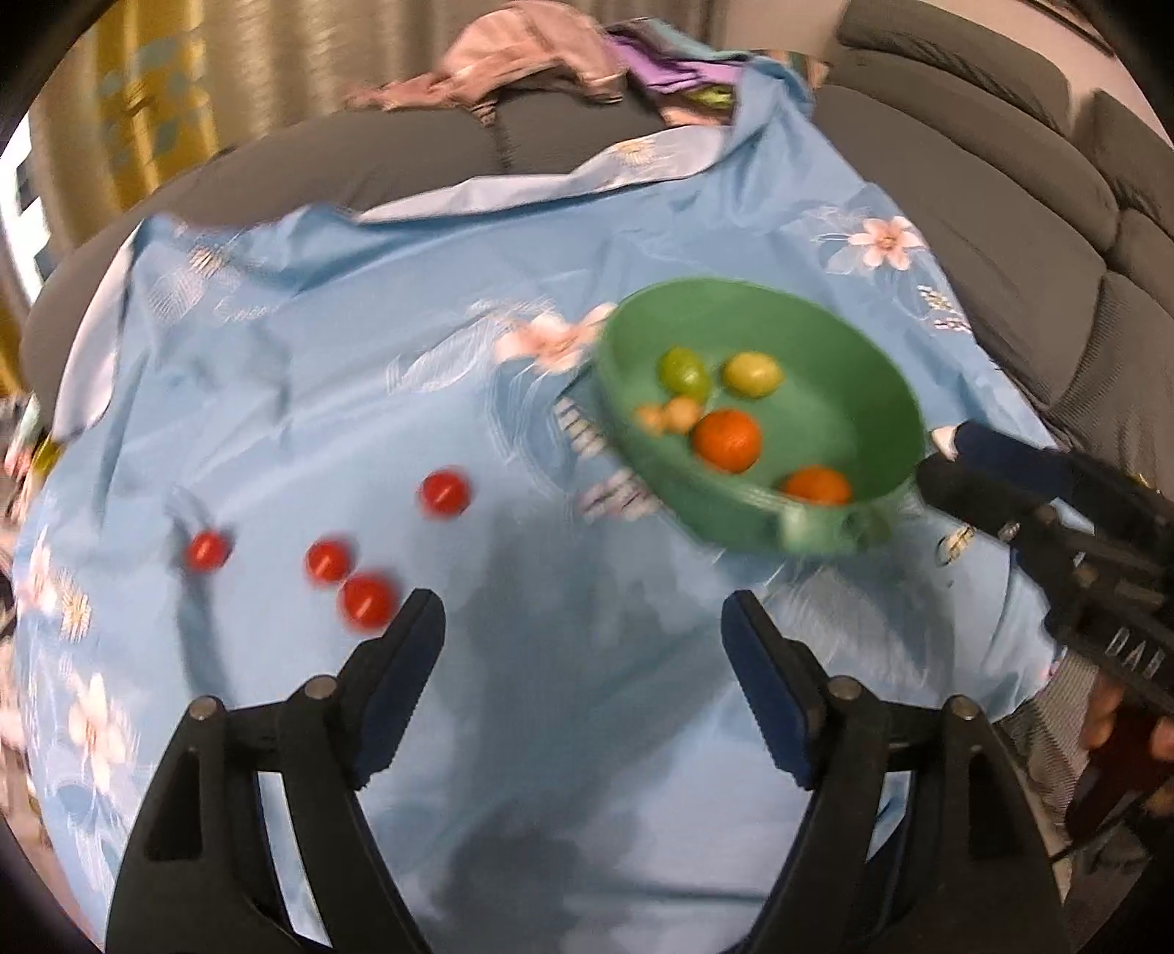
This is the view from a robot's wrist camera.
Operator: Set the gripper width for the green fruit near (682, 372): how wide is it?
Robot: Maybe 3.9cm.
Operator: I'd like the distance from the camera to the green fruit near (682, 372).
Robot: About 30.2cm from the camera.
Operator: Depth check: which is nearer the camera, the dark red tomato near (446, 494) or the green bowl?
Robot: Pretty sure it's the dark red tomato.
